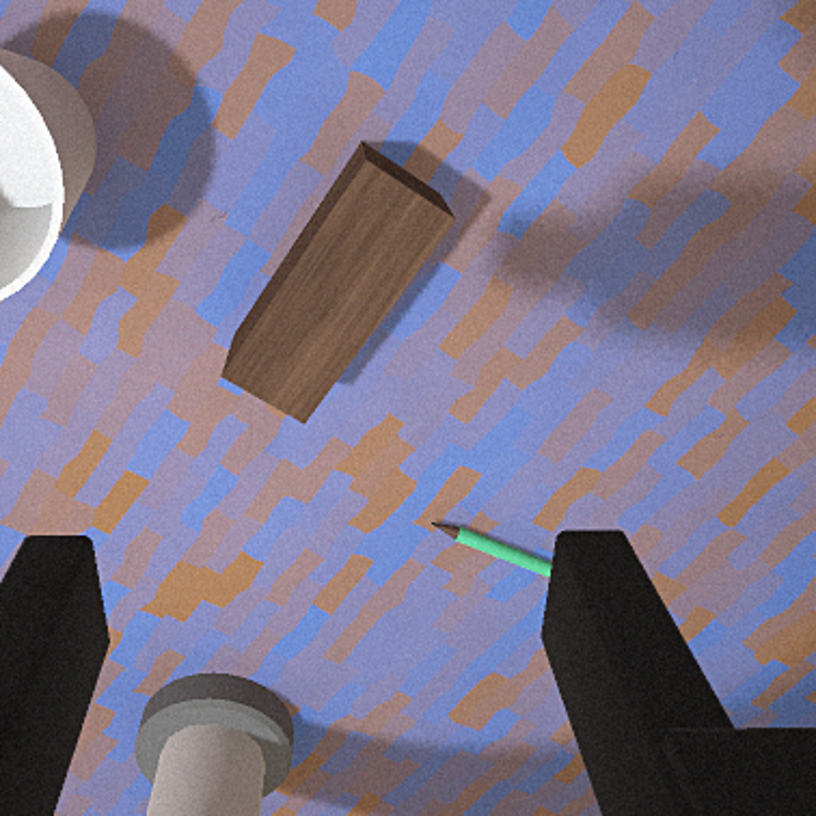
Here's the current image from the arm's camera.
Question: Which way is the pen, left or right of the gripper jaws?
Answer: right

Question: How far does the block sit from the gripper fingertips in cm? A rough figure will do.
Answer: 17 cm

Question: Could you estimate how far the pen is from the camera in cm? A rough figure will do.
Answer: 37 cm

